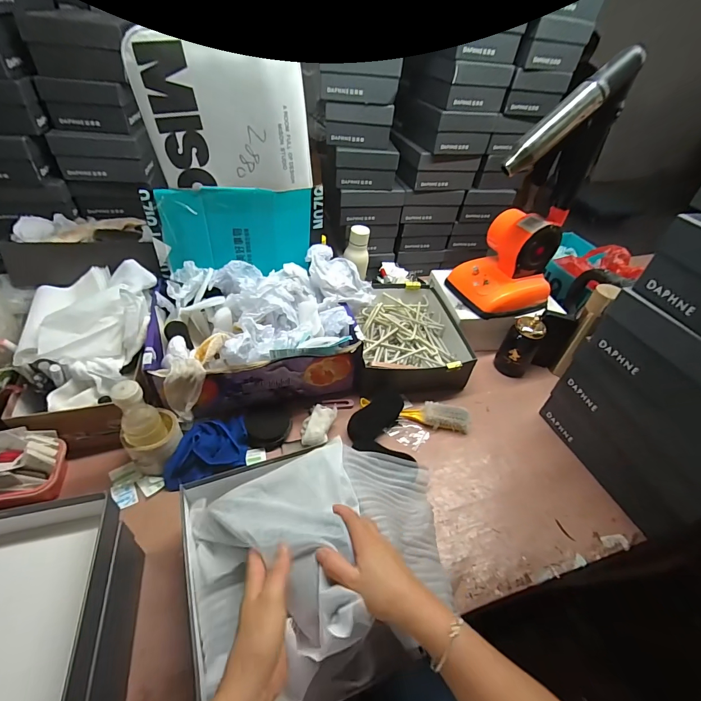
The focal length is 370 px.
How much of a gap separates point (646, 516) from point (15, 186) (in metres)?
1.42

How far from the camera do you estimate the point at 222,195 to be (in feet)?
2.42

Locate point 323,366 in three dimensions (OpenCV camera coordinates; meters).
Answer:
(-0.055, 0.032, 0.736)

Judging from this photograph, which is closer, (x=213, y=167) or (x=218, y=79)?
(x=218, y=79)

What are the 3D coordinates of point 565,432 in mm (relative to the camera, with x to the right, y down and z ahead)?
(444, 169, 762)

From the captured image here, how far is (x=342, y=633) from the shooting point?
1.125ft

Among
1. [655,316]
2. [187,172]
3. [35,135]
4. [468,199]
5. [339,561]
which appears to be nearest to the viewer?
[339,561]

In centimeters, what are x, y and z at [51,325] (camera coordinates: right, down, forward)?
(-50.3, -4.2, 61.1)

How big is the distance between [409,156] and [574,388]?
678 millimetres

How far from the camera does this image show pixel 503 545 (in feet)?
2.01

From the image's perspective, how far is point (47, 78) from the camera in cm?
74.3

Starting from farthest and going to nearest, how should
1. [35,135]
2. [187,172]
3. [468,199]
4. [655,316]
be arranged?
[468,199]
[35,135]
[187,172]
[655,316]

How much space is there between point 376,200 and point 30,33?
30.48 inches

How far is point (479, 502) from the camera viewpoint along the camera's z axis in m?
0.66

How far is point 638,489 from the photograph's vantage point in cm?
62.1

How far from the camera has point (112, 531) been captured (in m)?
0.45

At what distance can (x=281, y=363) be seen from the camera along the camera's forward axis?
2.270ft

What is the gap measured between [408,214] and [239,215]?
0.50m

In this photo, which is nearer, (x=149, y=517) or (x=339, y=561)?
(x=339, y=561)

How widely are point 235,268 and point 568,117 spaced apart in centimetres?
68.9

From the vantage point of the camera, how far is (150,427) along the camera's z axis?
0.60 meters

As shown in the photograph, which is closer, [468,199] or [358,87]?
[358,87]

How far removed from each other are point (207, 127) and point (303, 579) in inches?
28.81
